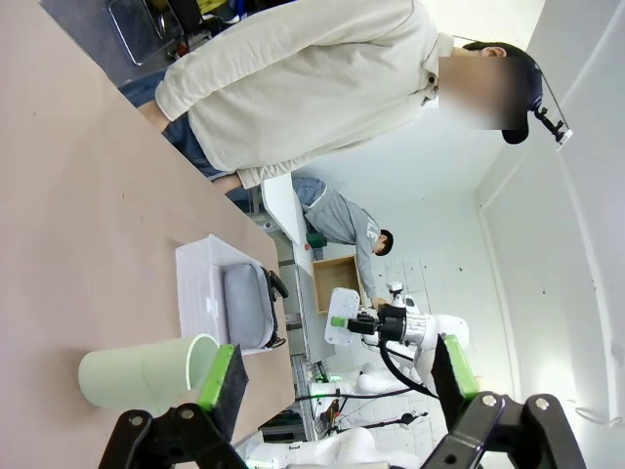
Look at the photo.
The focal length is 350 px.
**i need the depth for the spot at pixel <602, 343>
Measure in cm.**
roughly 163.5 cm

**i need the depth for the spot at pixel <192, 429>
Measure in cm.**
roughly 8.5 cm

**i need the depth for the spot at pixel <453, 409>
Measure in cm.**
roughly 10.0 cm

